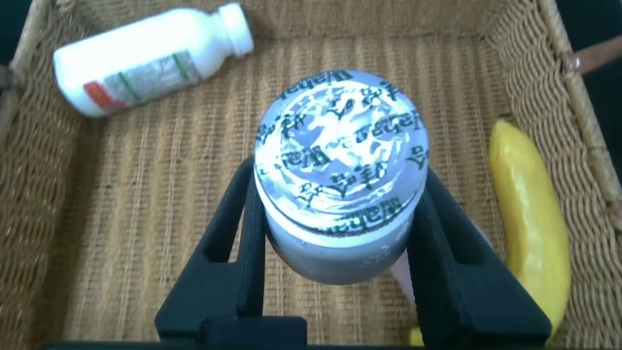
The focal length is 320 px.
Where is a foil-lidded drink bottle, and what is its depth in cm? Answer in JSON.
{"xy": [342, 151], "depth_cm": 8.2}
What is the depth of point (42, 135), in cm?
23.7
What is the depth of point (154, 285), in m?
0.238
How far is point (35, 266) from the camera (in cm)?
22.6
